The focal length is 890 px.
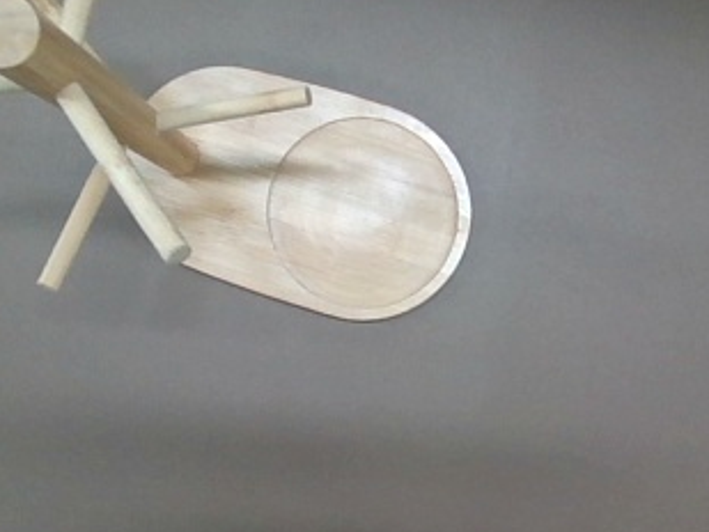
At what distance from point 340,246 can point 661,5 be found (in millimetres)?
262

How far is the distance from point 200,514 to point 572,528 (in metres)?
0.246

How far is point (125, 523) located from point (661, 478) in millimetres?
356

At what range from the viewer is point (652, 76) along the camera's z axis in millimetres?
580

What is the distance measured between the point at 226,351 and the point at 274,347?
31 millimetres

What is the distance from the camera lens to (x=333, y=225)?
57.2 centimetres

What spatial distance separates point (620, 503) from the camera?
57.6 cm

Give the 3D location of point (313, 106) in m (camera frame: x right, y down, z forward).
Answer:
(-0.024, -0.098, 0.573)

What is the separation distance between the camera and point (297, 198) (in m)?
0.572

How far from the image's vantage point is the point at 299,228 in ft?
1.876

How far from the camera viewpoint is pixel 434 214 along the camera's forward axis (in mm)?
571

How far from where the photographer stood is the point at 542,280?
0.578 meters

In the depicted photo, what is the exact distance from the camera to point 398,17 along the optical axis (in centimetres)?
58.1

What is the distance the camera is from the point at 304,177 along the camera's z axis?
0.572 metres

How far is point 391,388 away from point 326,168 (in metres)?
0.146

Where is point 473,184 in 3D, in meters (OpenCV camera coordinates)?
(0.078, -0.052, 0.579)

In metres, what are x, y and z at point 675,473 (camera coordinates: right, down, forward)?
(0.218, 0.141, 0.576)

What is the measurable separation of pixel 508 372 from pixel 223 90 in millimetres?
253
